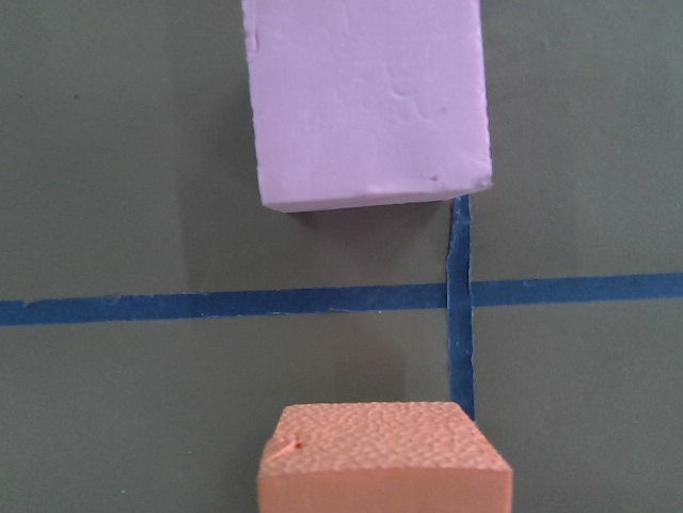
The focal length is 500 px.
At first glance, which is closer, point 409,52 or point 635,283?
point 409,52

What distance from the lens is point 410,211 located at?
19.1cm

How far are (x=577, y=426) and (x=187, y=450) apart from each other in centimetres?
15.5

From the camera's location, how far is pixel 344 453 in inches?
4.87

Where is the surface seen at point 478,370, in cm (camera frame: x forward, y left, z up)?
(19.5, -5.4, -4.4)

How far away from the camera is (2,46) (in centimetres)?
18.6

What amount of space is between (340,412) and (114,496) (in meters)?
0.108

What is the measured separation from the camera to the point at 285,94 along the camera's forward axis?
130 millimetres

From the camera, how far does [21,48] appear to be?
0.609 feet

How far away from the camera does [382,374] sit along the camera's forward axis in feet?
0.637

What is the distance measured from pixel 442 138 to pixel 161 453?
0.520 ft

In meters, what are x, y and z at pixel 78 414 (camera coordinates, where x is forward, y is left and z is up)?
(0.193, 0.103, -0.061)

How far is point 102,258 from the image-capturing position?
19.0cm

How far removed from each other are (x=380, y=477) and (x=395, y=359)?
8.1 cm

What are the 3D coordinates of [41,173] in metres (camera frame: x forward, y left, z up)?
(0.188, 0.114, 0.032)

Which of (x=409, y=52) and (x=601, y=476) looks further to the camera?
(x=601, y=476)

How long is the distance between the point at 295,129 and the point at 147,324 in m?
0.106

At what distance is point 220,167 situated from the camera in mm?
189

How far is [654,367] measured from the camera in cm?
19.6

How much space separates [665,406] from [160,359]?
200 millimetres

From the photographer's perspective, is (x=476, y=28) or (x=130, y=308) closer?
(x=476, y=28)
